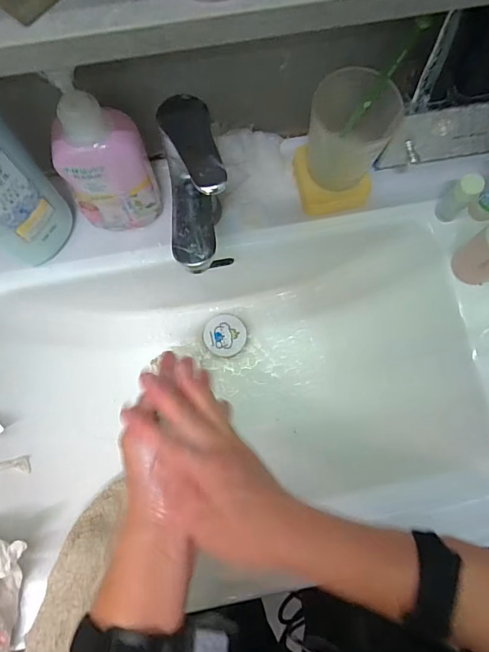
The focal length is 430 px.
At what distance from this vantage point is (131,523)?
31.9 centimetres

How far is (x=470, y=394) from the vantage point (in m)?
0.493

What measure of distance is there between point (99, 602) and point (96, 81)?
1.387 feet

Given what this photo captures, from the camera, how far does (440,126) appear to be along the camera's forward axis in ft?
1.449

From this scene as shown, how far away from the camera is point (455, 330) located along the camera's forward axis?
510mm

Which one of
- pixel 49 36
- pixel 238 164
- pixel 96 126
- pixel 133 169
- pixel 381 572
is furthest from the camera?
pixel 238 164

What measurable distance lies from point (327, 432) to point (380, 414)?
0.078 meters

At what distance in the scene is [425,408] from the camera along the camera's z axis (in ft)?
1.744

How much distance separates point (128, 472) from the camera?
33.2 cm

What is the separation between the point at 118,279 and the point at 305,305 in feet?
0.894

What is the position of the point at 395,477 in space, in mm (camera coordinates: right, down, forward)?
(192, 193, 543)

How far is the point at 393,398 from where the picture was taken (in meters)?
0.560

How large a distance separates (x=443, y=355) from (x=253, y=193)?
30.6 centimetres

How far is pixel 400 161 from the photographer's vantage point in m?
0.484

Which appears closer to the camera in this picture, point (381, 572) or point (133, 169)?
point (381, 572)

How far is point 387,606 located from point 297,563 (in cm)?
6.1

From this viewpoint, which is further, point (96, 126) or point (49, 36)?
point (96, 126)

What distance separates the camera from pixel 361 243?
587mm

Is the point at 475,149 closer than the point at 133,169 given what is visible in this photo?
No

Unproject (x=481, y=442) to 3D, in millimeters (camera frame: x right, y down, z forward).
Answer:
(268, 131, 481)

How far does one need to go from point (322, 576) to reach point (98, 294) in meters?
0.452

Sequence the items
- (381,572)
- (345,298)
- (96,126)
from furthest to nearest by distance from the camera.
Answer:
(345,298) > (96,126) > (381,572)

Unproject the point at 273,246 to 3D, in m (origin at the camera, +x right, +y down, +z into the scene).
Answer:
(0.043, -0.118, 0.635)
